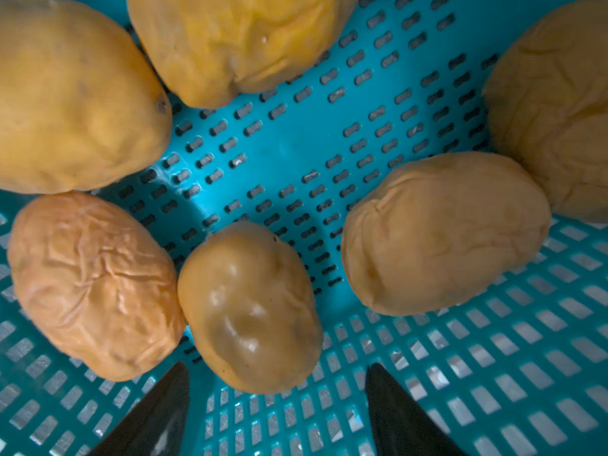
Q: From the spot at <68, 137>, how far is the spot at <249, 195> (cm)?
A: 7.9 cm
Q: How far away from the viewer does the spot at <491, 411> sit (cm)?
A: 11.2 cm
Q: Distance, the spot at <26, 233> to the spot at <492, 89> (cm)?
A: 20.9 cm
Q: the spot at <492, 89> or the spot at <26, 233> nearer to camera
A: the spot at <26, 233>
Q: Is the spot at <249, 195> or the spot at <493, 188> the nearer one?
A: the spot at <493, 188>
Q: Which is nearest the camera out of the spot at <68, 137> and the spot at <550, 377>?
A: the spot at <68, 137>
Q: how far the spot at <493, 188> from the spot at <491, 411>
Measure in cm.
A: 8.6 cm
